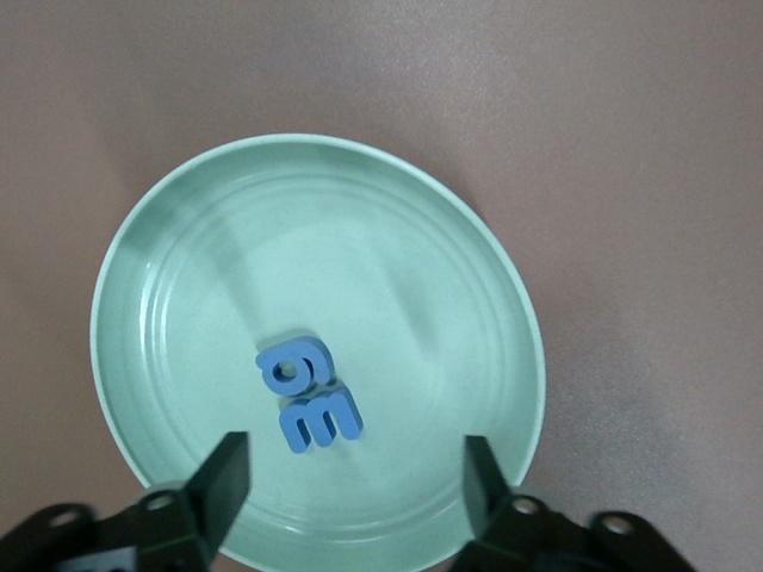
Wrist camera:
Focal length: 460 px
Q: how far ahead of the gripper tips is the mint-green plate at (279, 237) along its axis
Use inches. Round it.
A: 2 in.
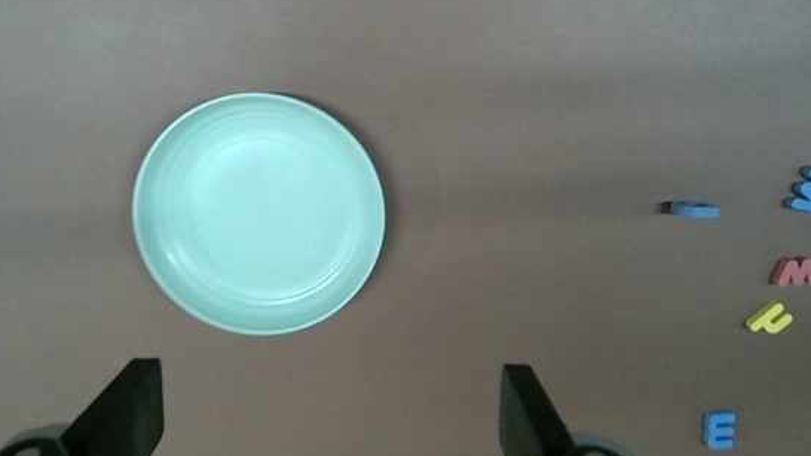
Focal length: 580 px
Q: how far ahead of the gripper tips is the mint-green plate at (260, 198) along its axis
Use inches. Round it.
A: 12 in.
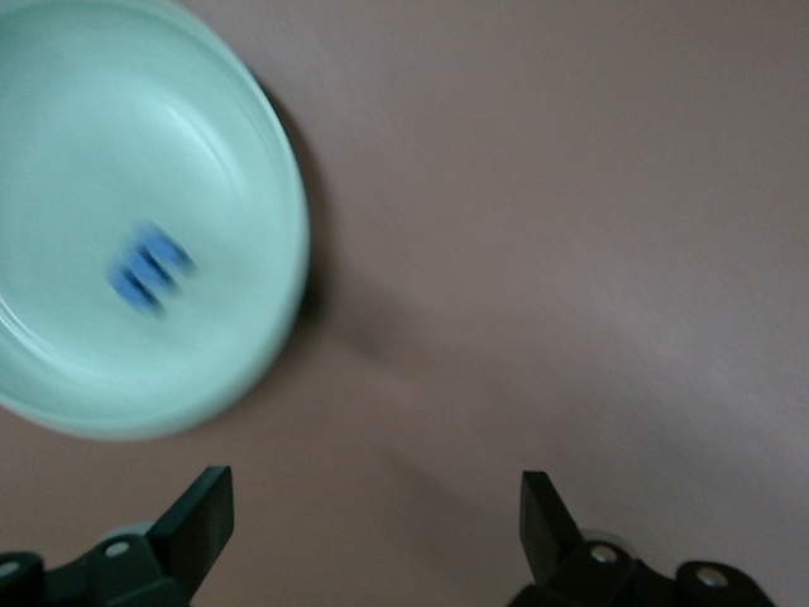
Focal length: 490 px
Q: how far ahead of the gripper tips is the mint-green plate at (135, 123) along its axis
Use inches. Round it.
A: 3 in.
